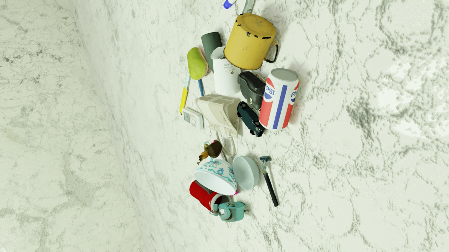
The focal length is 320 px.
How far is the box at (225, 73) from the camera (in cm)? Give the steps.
Edge pixels: (223, 46), (229, 95)
Real span across the view ≈ 13.9 cm
Span in pixels = sqrt((229 - 223)^2 + (95 - 46)^2) = 49 px
Depth = focal length * real span / span in pixels = 320 * 13.9 / 49 = 90.8 cm
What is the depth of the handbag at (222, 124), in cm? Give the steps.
Edge pixels: (200, 97), (234, 155)
Real span across the view ≈ 21.5 cm
Span in pixels = sqrt((234 - 200)^2 + (155 - 97)^2) = 67 px
Depth = focal length * real span / span in pixels = 320 * 21.5 / 67 = 102.7 cm
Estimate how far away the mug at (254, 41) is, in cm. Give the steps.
Edge pixels: (250, 13), (251, 70)
Real span across the view ≈ 13.4 cm
Span in pixels = sqrt((251 - 250)^2 + (70 - 13)^2) = 57 px
Depth = focal length * real span / span in pixels = 320 * 13.4 / 57 = 75.2 cm
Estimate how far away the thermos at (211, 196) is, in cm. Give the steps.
Edge pixels: (190, 185), (223, 202)
Real span across the view ≈ 13.8 cm
Span in pixels = sqrt((223 - 190)^2 + (202 - 185)^2) = 37 px
Depth = focal length * real span / span in pixels = 320 * 13.8 / 37 = 119.4 cm
